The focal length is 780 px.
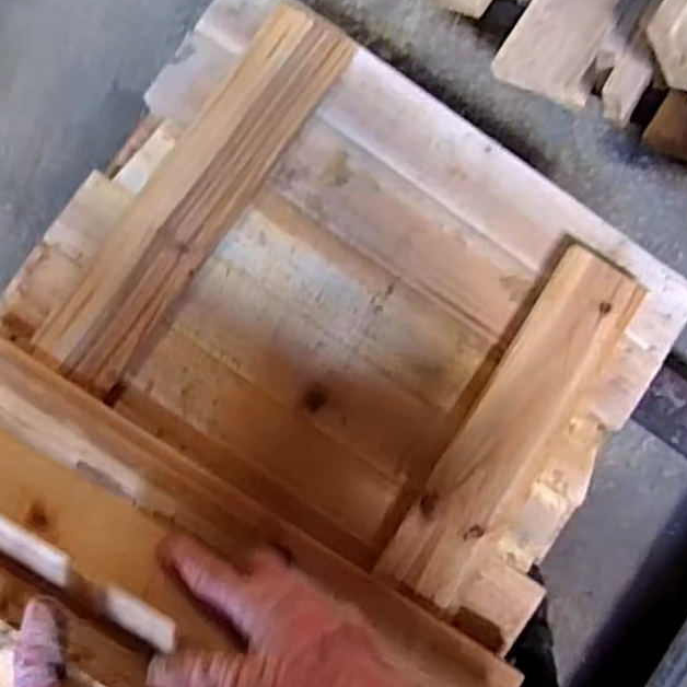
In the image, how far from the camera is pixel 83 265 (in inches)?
24.80

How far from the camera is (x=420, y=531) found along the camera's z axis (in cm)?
62.6

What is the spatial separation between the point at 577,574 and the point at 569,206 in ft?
1.587

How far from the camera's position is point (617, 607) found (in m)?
0.931

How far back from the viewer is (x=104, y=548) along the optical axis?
0.487 metres

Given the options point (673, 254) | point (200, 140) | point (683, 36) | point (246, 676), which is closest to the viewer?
point (246, 676)

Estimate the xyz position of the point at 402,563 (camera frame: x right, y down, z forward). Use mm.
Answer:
(47, 177, 625)

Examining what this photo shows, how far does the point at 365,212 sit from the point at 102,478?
0.986 ft

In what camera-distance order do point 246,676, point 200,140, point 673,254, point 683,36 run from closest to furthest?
point 246,676 < point 683,36 < point 200,140 < point 673,254

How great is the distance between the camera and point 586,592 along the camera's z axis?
0.942 metres

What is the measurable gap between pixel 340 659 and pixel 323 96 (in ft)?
1.432

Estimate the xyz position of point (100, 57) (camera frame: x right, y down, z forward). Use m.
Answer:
(-0.282, -0.332, 0.912)

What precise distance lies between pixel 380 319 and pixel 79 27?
54.5 centimetres

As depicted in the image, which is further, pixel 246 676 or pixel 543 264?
pixel 543 264

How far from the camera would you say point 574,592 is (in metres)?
0.939

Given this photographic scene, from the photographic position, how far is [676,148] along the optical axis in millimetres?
739

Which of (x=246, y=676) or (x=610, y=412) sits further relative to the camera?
(x=610, y=412)

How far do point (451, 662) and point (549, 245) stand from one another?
34.9 cm

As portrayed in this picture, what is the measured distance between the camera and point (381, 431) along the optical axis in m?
0.648

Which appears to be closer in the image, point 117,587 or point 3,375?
point 117,587

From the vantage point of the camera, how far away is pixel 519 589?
644 mm

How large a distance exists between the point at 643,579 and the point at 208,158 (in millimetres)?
710

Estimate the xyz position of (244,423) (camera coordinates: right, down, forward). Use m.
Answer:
(-0.082, 0.066, 0.645)
